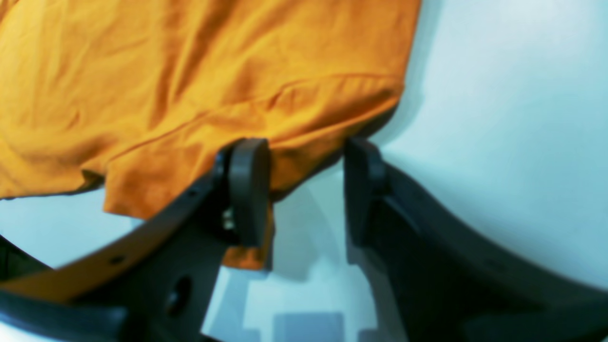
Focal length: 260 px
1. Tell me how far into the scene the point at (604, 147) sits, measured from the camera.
Maybe 8.5 cm.
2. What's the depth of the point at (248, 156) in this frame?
Depth: 8.5 cm.
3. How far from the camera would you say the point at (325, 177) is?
Estimated at 12.0 cm.
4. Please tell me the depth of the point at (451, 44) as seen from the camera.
I'd say 10.1 cm.
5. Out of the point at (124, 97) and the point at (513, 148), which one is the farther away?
The point at (124, 97), I'd say.
